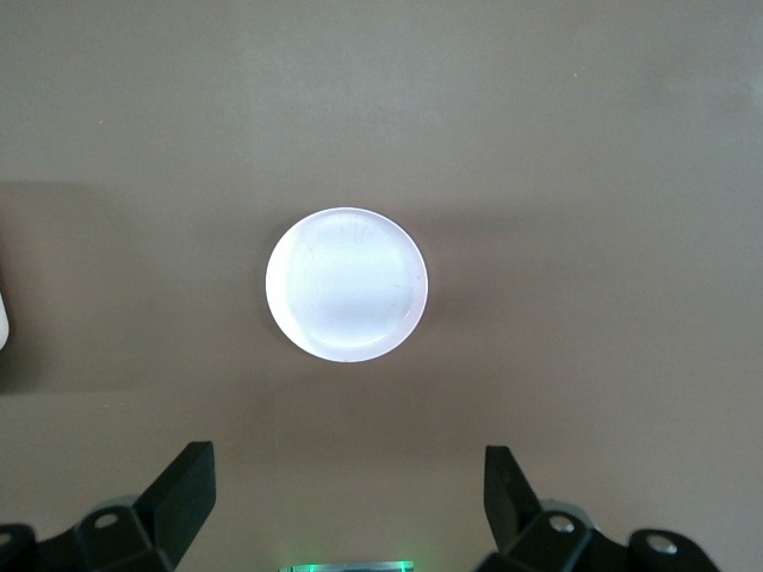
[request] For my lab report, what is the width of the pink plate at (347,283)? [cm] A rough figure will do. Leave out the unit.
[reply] 19
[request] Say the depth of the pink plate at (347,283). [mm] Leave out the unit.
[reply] 545
